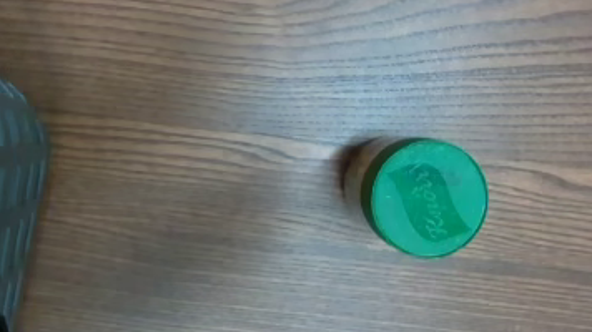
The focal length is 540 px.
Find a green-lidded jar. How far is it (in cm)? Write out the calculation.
Position in the image: (414, 178)
Edges: (416, 138), (416, 256)
Size in pixels = 256 − 138 = 118 px
True size ≈ 6.4 cm
Distance = focal length × true size ÷ size in pixels = 540 × 6.4 ÷ 118 = 29.3 cm
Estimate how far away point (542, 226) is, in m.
0.38
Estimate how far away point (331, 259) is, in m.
0.38
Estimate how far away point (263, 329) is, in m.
0.38
